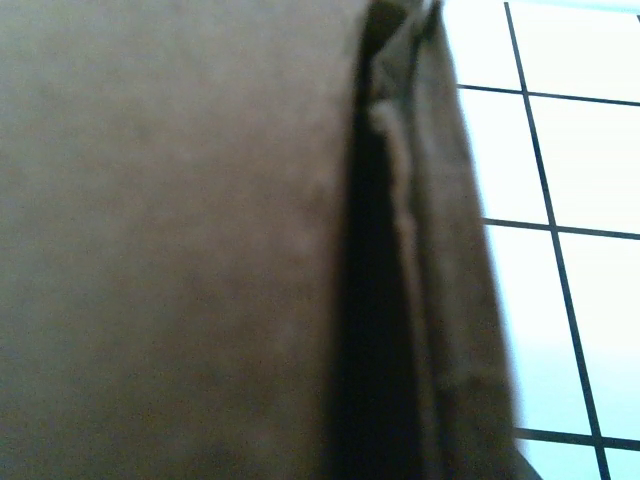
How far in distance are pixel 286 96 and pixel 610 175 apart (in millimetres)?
195

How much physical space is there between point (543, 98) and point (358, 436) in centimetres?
26.2

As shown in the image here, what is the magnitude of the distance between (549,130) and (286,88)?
16.2cm

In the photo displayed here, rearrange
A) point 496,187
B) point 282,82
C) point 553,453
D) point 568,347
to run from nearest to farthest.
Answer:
point 553,453 < point 568,347 < point 496,187 < point 282,82

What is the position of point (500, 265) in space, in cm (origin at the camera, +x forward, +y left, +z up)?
(19.3, -8.9, -1.0)

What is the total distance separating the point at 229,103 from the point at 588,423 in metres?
0.244

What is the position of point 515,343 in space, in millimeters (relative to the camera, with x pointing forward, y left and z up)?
(176, -88, -45)

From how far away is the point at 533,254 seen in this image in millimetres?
197

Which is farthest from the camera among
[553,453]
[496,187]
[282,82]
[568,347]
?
[282,82]

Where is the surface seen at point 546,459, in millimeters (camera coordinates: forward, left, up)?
(155, -90, -85)

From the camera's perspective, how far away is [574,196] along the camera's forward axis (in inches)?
8.45

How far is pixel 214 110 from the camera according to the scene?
238 mm

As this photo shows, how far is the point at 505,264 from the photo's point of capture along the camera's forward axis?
0.194m

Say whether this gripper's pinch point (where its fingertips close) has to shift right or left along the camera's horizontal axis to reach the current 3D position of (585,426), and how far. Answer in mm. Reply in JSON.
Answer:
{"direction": "right", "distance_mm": 108}

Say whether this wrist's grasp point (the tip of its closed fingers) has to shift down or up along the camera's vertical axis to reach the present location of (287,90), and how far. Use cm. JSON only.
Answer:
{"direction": "up", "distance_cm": 13.0}

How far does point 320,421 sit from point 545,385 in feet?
0.472

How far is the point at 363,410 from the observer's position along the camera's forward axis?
7.0cm

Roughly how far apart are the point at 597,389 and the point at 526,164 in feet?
0.398

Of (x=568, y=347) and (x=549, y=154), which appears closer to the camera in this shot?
(x=568, y=347)

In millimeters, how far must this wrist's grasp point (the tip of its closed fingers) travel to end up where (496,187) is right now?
168

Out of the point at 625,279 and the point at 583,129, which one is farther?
the point at 583,129

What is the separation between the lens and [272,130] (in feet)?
0.768

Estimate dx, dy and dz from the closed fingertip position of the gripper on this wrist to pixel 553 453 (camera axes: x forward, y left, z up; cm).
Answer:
(6.3, -9.1, -4.9)

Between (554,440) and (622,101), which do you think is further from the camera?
(622,101)

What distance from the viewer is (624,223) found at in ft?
0.683

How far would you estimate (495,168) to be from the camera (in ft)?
0.725

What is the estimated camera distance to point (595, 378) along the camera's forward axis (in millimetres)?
170
